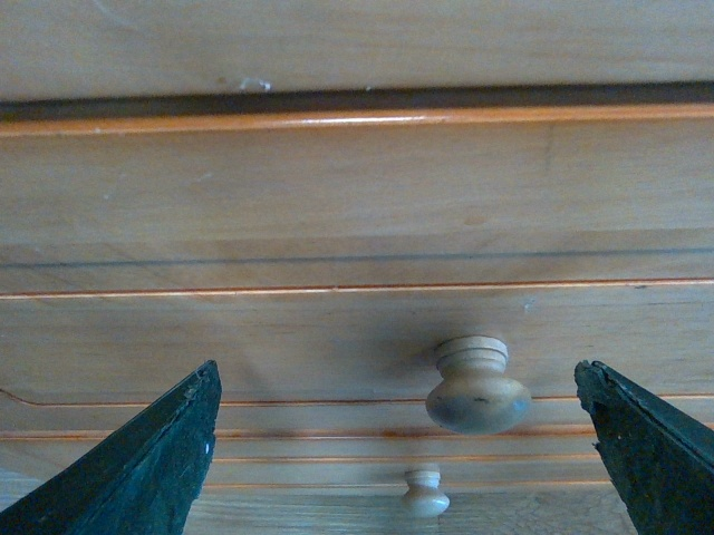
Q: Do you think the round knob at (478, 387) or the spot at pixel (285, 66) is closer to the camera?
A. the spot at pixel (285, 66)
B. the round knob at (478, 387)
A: A.
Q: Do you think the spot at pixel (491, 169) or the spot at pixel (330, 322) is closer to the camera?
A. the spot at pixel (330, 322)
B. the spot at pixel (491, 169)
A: B.
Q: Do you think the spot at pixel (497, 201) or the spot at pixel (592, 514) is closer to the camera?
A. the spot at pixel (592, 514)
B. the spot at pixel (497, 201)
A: B.
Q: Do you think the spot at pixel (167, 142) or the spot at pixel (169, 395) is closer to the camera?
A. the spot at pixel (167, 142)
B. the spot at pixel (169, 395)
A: A.
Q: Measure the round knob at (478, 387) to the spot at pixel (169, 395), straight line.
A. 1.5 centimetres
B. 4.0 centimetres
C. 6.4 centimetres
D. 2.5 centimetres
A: C.
